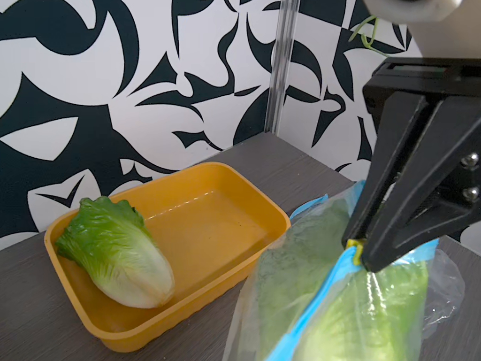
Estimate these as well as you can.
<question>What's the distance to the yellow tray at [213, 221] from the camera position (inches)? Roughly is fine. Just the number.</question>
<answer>25</answer>
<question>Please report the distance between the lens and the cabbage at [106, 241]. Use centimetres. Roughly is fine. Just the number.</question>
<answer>44</answer>
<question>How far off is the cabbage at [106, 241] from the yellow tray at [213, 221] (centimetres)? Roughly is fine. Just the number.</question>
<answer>22</answer>
